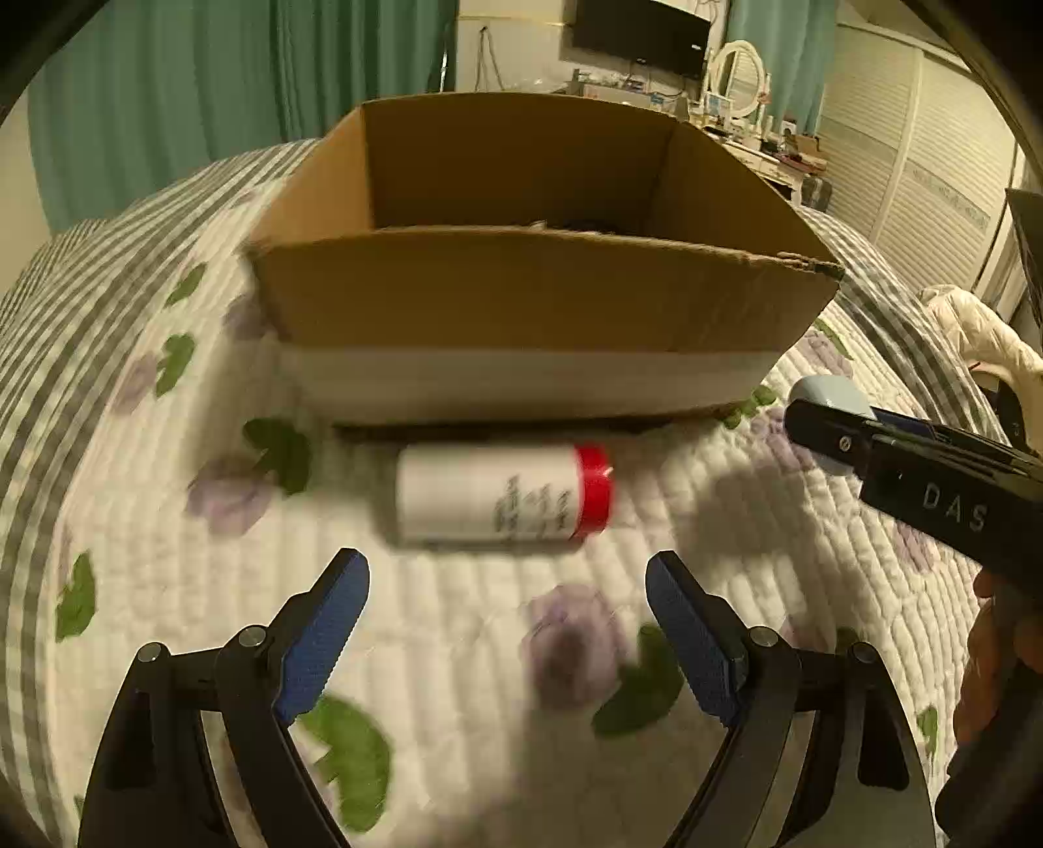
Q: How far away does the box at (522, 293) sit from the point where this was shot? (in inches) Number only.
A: 4.3
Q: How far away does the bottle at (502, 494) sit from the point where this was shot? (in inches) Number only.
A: 5.3
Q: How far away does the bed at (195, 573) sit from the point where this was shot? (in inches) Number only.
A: 4.4
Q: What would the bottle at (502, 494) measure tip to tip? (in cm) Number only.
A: 7.7
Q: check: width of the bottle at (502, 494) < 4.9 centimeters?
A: Yes.
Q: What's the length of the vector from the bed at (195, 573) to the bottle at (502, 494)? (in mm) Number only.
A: 122
